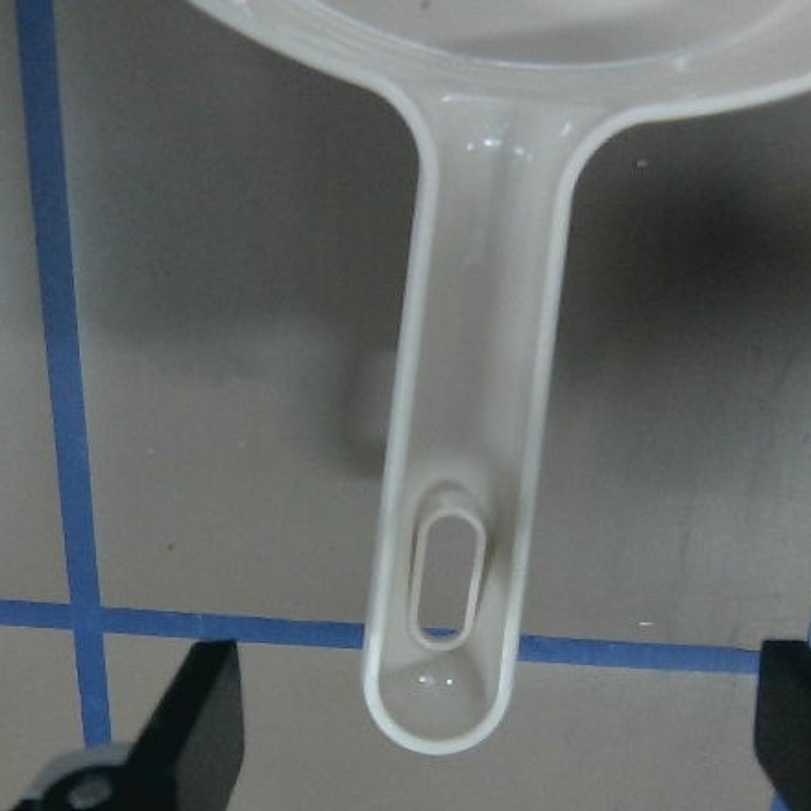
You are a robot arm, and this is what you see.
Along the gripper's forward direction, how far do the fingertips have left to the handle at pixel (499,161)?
80 millimeters
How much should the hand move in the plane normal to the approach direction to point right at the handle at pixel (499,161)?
right: 2 millimeters, up: 95 millimeters
